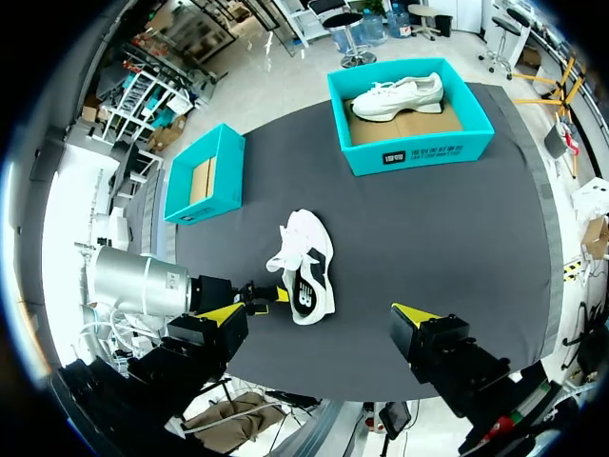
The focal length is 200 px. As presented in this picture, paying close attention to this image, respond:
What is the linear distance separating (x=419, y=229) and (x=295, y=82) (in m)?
2.142

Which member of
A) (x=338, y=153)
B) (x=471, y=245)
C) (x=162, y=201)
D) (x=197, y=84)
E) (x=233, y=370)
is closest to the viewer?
(x=471, y=245)

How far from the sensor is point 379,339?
0.449m

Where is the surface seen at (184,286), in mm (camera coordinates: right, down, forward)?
(-214, 82, 256)

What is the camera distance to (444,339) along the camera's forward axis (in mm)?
64

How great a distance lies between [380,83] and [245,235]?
2.173 feet

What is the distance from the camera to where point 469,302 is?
37.6cm

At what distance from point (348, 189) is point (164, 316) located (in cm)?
51.3

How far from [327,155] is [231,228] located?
16.22 inches

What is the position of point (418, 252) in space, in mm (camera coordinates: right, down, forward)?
(240, 45, 444)

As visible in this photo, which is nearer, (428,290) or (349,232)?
(428,290)

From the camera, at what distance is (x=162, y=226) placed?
1093 mm

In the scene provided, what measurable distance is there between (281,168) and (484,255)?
0.651m

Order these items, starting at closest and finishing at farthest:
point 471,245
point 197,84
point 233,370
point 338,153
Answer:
point 471,245
point 338,153
point 233,370
point 197,84

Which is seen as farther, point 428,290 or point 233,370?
point 233,370

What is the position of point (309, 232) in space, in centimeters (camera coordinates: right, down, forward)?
(-2.4, -0.4, 50.1)

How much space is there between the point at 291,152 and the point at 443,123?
0.492m

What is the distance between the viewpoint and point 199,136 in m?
2.249

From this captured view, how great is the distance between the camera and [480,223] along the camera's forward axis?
1.275 ft

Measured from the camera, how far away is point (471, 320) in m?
0.366

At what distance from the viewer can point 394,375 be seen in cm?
41.5

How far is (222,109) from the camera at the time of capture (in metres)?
2.142

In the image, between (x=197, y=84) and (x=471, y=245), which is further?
(x=197, y=84)
